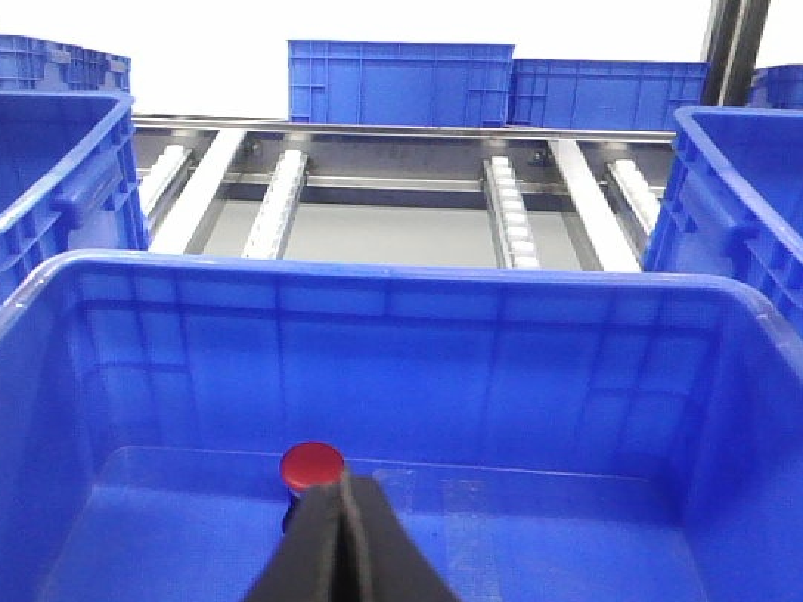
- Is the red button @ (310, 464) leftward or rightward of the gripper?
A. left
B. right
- A
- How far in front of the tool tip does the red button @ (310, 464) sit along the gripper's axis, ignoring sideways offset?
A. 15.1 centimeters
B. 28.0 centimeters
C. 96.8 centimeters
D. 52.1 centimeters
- B
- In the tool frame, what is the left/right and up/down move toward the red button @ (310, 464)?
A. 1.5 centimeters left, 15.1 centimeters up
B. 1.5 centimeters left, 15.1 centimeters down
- B
